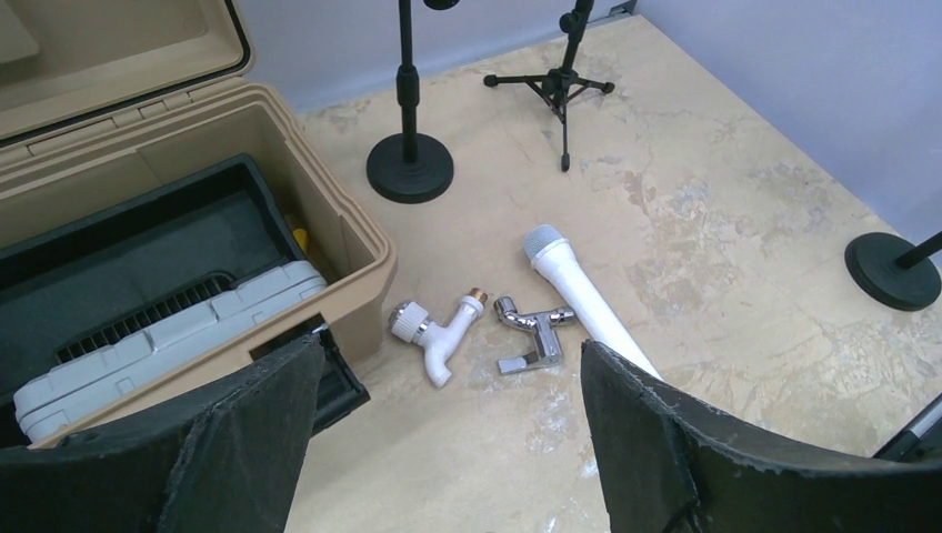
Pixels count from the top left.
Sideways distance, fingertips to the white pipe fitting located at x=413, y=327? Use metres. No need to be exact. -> 0.05 m left
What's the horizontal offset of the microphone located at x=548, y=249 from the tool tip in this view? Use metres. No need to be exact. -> 0.08 m right
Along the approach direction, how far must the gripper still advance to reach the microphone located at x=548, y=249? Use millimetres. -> roughly 280 mm
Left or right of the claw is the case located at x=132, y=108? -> left
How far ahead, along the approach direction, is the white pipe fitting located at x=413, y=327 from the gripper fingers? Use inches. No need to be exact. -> roughly 8 in
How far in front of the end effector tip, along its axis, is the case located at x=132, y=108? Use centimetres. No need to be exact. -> roughly 27 cm
